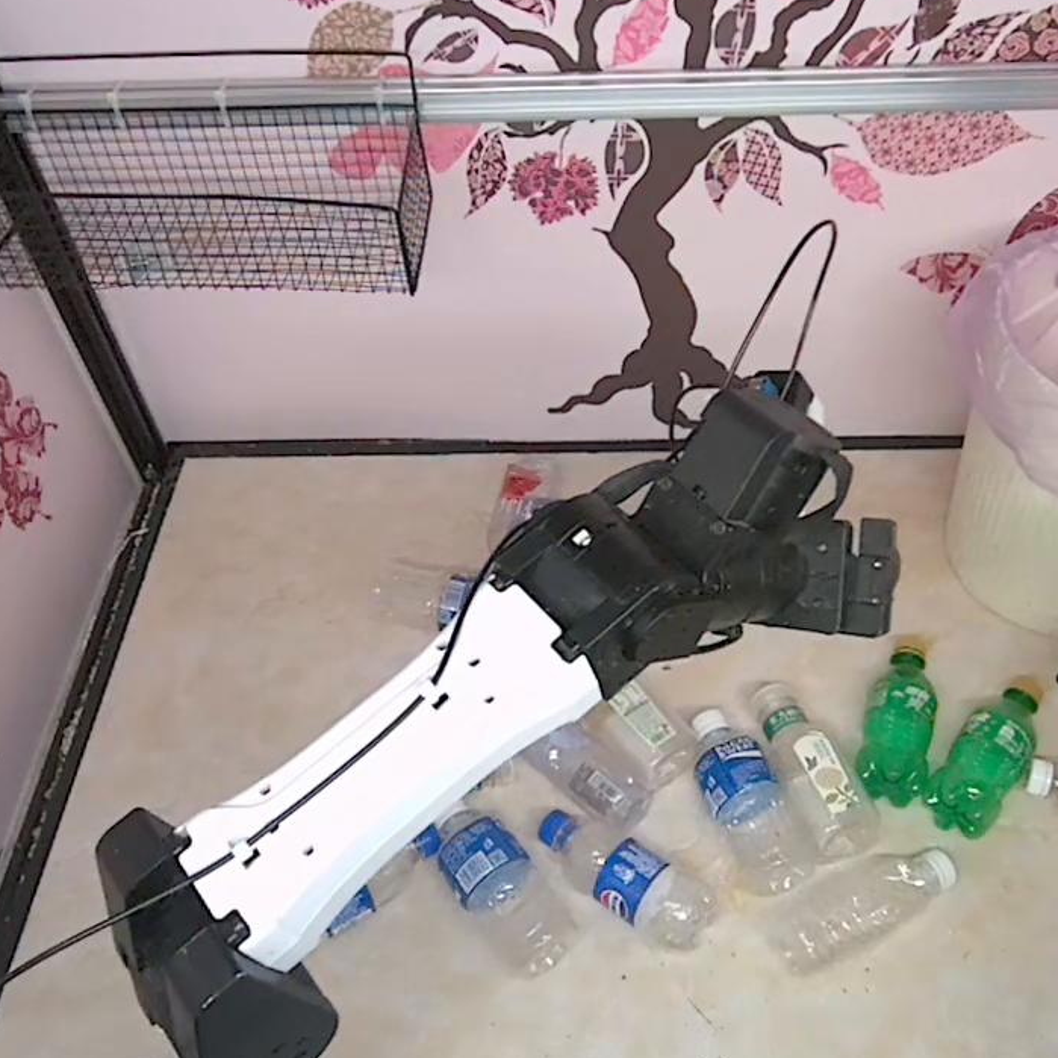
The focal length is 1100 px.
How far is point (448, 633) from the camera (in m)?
0.479
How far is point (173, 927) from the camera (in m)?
0.484
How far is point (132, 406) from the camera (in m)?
1.183
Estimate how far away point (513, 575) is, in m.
0.486
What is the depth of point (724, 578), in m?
0.538
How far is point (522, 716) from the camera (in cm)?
47.6
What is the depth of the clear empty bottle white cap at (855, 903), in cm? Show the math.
Edge pixels: (764, 957), (946, 849)
Actual size ≈ 17.4 cm
Size in pixels = √((946 - 764)² + (957 - 849)²) = 212 px
Distance = focal length × actual size / size in pixels = 1100 × 17.4 / 212 = 90.3 cm
